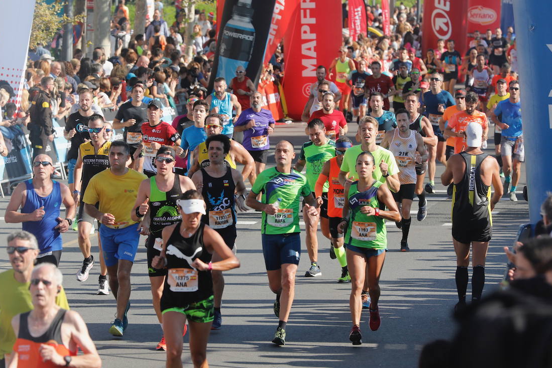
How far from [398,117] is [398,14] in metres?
44.4

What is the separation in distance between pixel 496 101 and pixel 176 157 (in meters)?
7.93

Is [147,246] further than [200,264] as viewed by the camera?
Yes

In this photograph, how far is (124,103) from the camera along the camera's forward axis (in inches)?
547

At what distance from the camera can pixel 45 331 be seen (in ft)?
17.3

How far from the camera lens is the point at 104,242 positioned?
8.72 meters

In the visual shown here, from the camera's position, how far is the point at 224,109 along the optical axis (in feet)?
51.6

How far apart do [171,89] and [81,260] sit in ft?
33.4

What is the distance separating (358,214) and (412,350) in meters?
1.26

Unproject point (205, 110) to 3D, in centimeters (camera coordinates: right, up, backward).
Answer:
(-94, 97, -1238)

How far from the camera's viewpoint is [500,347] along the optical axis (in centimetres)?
223

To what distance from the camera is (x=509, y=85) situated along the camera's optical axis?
17278 mm

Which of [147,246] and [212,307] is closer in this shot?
[212,307]

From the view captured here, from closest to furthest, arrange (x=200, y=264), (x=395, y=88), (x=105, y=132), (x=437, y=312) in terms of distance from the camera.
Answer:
1. (x=200, y=264)
2. (x=437, y=312)
3. (x=105, y=132)
4. (x=395, y=88)

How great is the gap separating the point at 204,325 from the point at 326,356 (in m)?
1.76

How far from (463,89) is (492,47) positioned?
2.15 meters

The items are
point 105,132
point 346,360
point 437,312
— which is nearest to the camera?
point 346,360

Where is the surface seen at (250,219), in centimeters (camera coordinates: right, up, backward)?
(-39, -54, -1451)

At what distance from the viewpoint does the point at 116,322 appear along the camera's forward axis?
8354 millimetres

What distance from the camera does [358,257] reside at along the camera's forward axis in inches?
323

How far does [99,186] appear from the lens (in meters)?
8.89

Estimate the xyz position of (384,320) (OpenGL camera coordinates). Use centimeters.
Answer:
(104, -130, -897)

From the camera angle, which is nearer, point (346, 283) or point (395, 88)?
point (346, 283)
